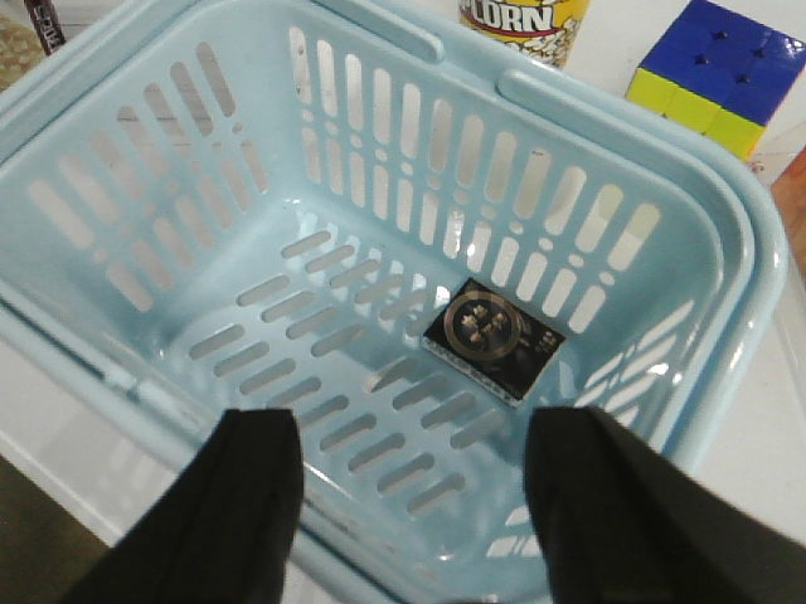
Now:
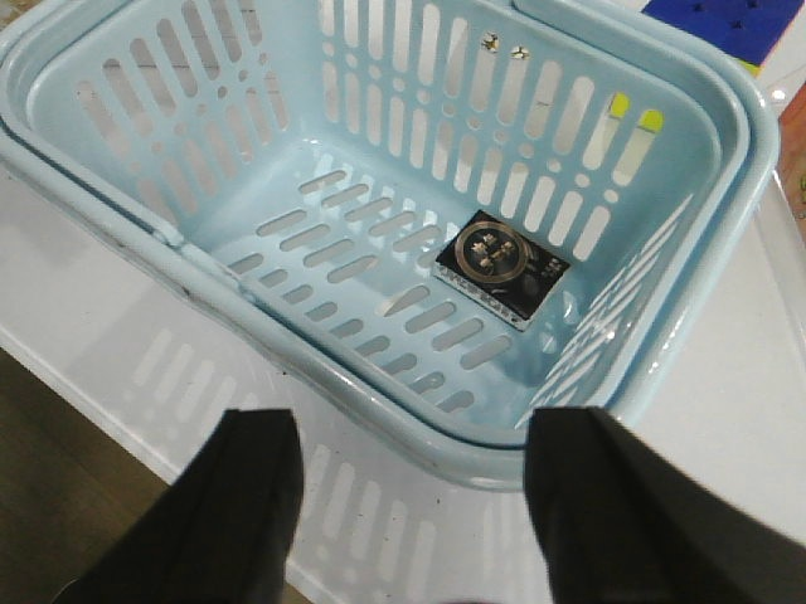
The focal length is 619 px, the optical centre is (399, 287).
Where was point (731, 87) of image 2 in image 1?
[730, 186]
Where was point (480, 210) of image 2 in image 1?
[470, 278]
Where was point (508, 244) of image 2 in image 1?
[499, 316]
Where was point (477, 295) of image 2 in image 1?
[468, 370]
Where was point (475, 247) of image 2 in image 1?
[465, 320]
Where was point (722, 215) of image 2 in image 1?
[723, 348]
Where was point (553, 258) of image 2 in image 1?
[547, 331]
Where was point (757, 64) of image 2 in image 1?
[763, 124]
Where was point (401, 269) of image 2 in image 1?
[388, 339]
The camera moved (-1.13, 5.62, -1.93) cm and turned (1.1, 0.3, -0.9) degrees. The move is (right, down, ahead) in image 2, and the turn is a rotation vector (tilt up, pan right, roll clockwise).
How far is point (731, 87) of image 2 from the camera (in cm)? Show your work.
In image 1: (730, 186)
Lens distortion: small
Without the rotation = (730, 186) rotated by (-1.1, -0.3, 0.9) degrees = (726, 204)
Shift in y = 204 - 87 = 117 px
Pixels from centre = 204 - 287 = -83 px
Depth = (focal length · move down - pixels from centre · move ahead) / shift = (619 · 5.62 - (-83) · (-1.93)) / 117 = (3478.78 - 160.19) / 117 = 3318.59 / 117 = 28.4 cm
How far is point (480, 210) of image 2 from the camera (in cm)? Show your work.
In image 1: (470, 278)
Lens distortion: small
Without the rotation = (470, 278) rotated by (-1.1, -0.3, 0.9) degrees = (467, 291)
Shift in y = 291 - 210 = 81 px
Pixels from centre = 291 - 287 = 4 px
Depth = (focal length · move down - pixels from centre · move ahead) / shift = (619 · 5.62 - 4 · (-1.93)) / 81 = (3478.78 - (-7.72)) / 81 = 3486.5 / 81 = 43.0 cm
